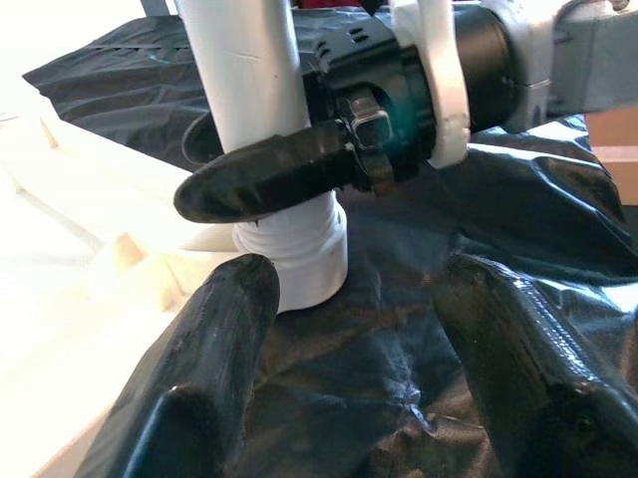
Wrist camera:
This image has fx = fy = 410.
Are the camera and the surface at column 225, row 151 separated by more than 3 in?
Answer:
Yes
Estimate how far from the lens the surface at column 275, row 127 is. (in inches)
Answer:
Around 5.5 in.
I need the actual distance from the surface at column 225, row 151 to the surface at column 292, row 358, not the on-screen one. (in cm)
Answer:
My estimate is 8.7 cm.
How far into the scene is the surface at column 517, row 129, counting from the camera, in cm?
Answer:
I'd estimate 15.0 cm.
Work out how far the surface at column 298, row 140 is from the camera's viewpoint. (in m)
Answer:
Estimated at 0.130 m.
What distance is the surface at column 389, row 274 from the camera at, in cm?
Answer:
19.3 cm, roughly.
